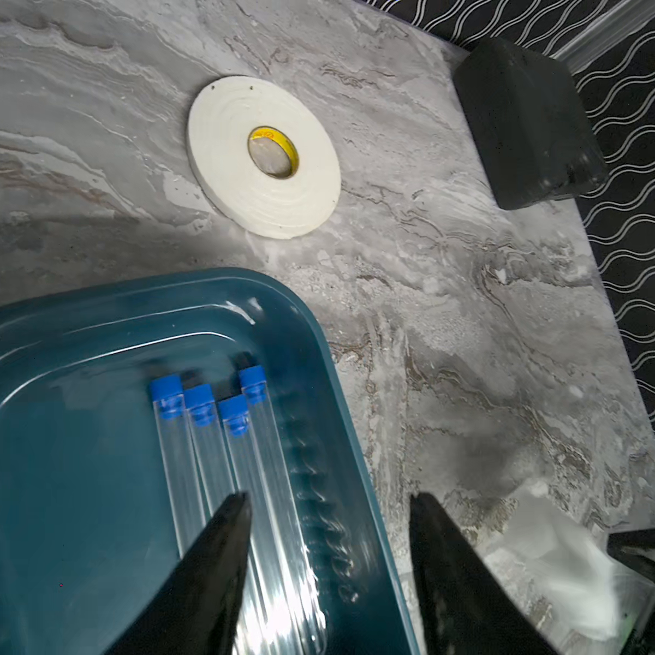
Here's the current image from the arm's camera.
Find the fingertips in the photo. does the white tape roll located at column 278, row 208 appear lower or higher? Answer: Higher
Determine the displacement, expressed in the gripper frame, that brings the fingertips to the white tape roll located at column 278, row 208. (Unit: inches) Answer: Left by 1.6 inches, up by 1.2 inches, forward by 8.1 inches
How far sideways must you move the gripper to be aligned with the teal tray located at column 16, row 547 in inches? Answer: Left by 5.4 inches
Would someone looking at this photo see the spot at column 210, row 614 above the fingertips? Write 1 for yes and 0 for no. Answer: 0
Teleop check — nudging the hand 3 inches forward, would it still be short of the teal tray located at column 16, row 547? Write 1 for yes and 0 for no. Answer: 0
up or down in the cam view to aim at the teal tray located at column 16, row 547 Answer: Down
